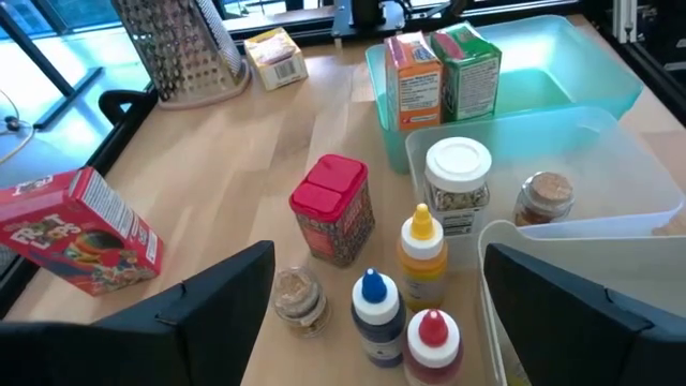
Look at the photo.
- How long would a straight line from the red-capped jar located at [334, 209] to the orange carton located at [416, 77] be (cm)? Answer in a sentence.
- The segment joining the red-capped jar located at [334, 209] and the orange carton located at [416, 77] has a length of 14.2 centimeters.
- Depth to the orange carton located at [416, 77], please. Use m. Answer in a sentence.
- The camera sees the orange carton located at [416, 77] at a depth of 0.311 meters.
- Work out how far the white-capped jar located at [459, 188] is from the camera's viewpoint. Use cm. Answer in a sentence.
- Looking through the camera, the white-capped jar located at [459, 188] is about 24.2 centimeters away.
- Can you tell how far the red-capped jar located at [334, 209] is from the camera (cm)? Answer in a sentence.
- Looking through the camera, the red-capped jar located at [334, 209] is about 27.4 centimeters away.
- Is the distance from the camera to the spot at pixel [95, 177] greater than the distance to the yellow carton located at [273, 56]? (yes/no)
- no
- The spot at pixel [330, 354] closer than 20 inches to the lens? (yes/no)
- yes
